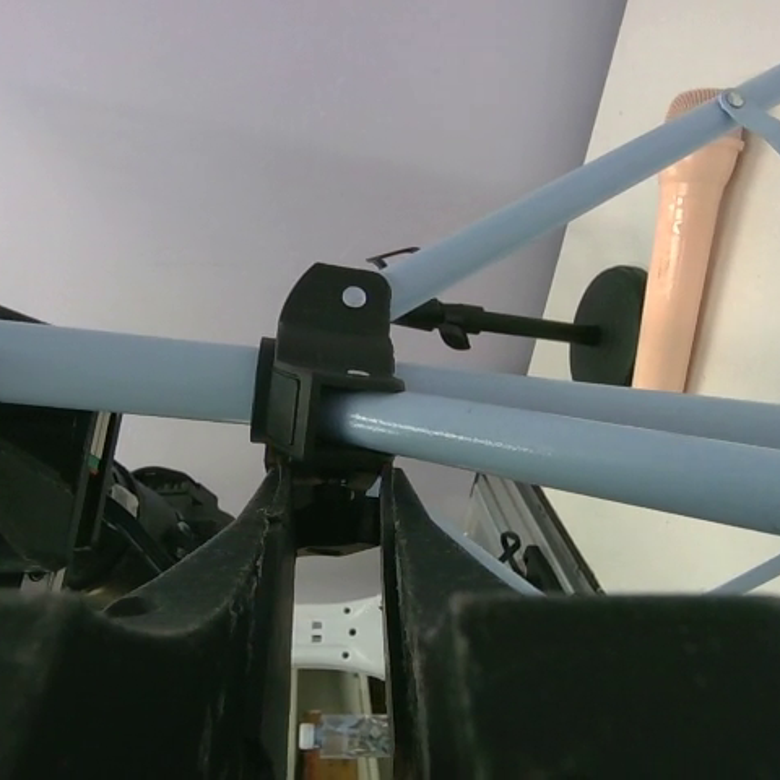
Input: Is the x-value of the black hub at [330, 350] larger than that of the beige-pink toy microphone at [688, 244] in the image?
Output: No
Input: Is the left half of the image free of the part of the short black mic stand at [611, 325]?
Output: Yes
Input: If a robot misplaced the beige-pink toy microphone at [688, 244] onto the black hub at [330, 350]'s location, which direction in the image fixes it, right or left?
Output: Right
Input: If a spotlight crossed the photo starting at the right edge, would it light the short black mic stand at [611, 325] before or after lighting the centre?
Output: Before
